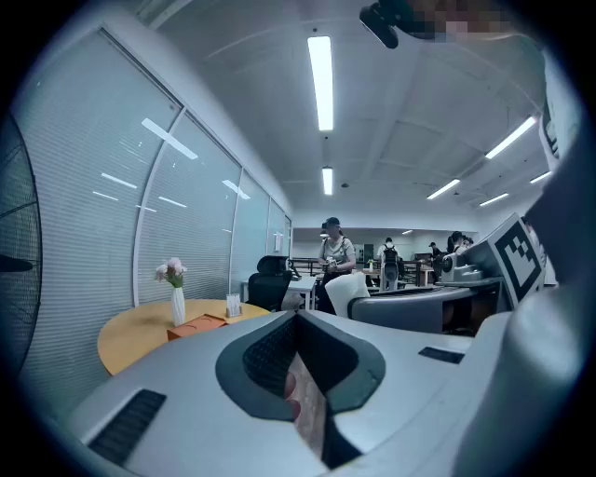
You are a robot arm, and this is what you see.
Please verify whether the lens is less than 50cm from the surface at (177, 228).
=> no
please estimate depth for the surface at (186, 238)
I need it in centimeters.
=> 111.8cm
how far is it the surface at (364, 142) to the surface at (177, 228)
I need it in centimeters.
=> 405.0cm
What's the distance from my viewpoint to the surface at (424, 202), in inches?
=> 168.9in
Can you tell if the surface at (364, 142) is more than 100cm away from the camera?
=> yes
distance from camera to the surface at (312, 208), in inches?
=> 195.6in
